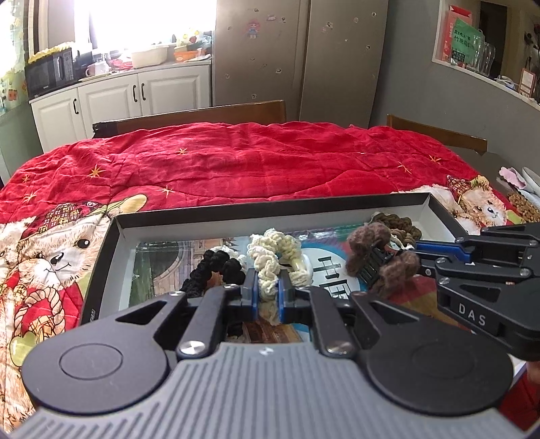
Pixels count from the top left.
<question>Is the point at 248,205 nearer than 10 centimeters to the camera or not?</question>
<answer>no</answer>
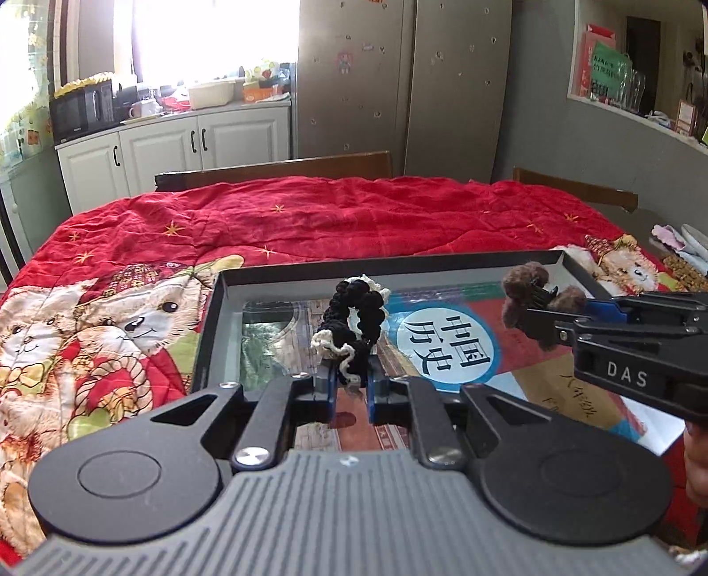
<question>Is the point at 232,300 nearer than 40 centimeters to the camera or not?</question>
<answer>yes</answer>
